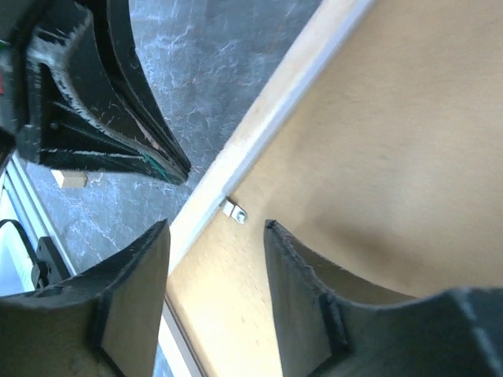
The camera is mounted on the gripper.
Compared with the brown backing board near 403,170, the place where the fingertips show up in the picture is lower.
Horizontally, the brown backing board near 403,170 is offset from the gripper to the right.
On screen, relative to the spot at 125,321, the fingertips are higher.
